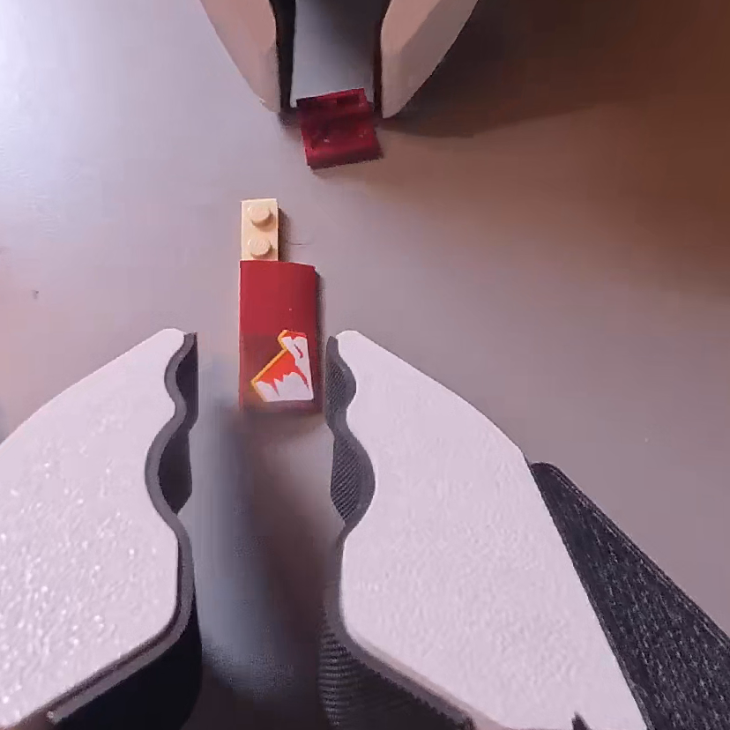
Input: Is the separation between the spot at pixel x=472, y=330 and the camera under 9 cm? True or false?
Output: false
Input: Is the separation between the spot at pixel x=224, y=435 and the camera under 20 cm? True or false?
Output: true
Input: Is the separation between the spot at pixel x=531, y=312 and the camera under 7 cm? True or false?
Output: false
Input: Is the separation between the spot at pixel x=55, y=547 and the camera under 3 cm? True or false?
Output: false
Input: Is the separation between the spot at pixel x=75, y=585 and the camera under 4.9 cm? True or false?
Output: false
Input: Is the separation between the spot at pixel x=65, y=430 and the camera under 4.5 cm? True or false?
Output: false
